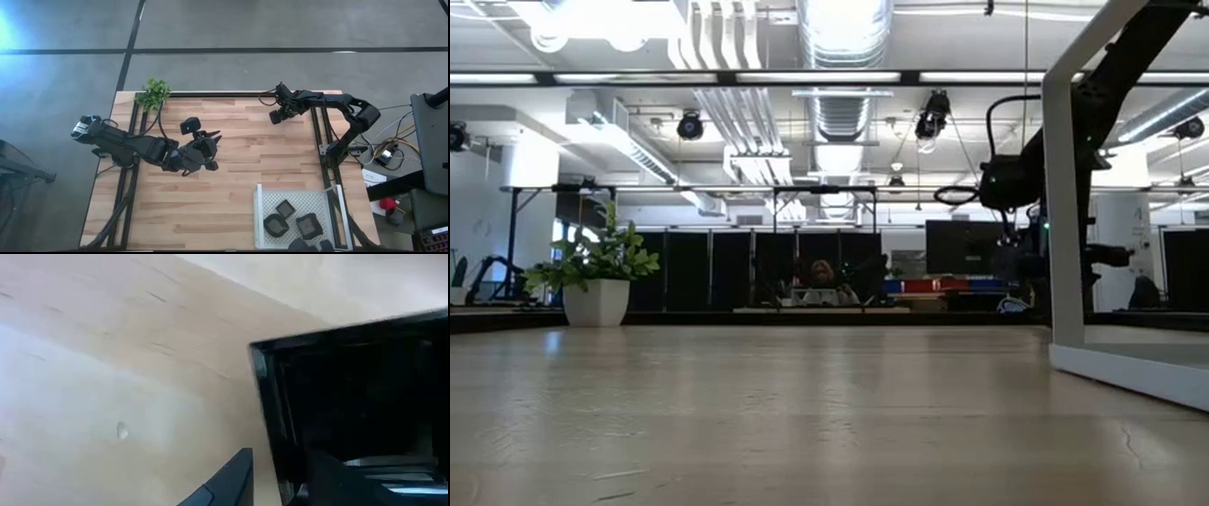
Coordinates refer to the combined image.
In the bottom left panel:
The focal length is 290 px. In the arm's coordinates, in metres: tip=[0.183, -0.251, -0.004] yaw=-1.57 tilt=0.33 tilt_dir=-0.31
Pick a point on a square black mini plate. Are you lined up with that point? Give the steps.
Square black mini plate: pixel (377, 407)
Where the gripper would land: (286, 462)
Error right in the picture ≈ 0.035 m
Error up in the picture ≈ 0.020 m
Picture right, in the arm's axes = (cos(yaw), sin(yaw)) = (cos(-1.57), sin(-1.57)) = (0.001, -1.000)
Picture up, in the arm's axes = (-sin(yaw), cos(yaw)) = (1.000, 0.001)
Move = error right × picture right + error up × picture up = 0.035 × (0.001, -1.000) + 0.020 × (1.000, 0.001) = (0.020, -0.035) m
Target = tip + move = (0.183, -0.251) + (0.020, -0.035) = (0.203, -0.286) m
Distance to move = √(0.020² + (-0.035)²) = 0.040 m
Lined up (within 0.02 m)? 0.040 ≥ 0.02, so no
